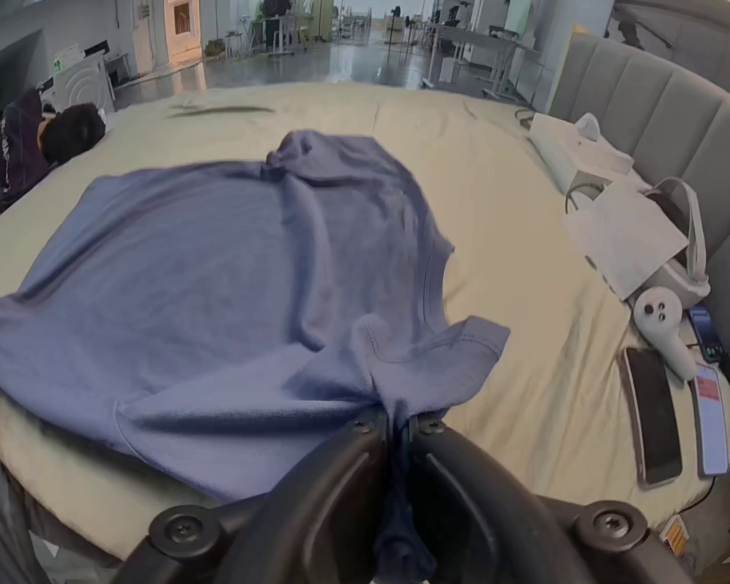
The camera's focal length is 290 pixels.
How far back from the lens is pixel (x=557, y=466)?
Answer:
18.2 cm
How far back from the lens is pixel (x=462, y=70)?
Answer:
361.5 cm
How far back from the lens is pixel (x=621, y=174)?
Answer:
43.2 cm
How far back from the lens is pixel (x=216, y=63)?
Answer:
390.5 cm
